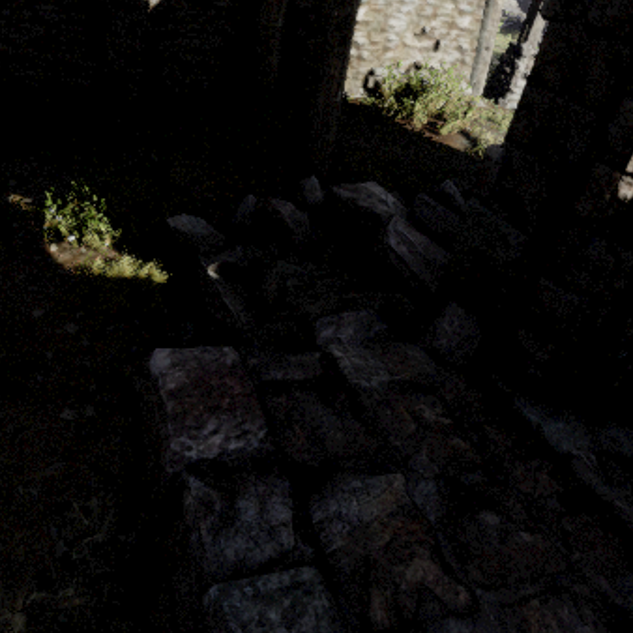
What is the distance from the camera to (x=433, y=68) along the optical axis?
995 cm

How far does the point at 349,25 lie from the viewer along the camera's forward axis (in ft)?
21.8

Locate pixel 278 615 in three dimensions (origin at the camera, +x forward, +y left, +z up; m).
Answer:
(2.48, 0.15, -1.08)

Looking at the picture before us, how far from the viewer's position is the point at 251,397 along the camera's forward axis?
3489mm

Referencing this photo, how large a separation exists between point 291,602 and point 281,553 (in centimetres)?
27

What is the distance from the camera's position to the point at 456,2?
33.1 ft

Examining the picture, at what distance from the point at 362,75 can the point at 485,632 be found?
900cm

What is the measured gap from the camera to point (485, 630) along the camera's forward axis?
9.13ft

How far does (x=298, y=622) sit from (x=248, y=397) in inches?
49.1

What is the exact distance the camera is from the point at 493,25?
10.7 m

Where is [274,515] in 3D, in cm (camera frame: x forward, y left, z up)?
(294, 20, -87)

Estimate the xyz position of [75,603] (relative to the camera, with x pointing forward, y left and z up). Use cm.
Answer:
(349, 130, -149)

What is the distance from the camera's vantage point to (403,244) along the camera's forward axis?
16.7 feet

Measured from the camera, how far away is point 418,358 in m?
4.32

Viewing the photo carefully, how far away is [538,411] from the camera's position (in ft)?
13.2

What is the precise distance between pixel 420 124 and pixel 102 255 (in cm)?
600

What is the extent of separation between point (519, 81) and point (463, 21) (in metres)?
2.08
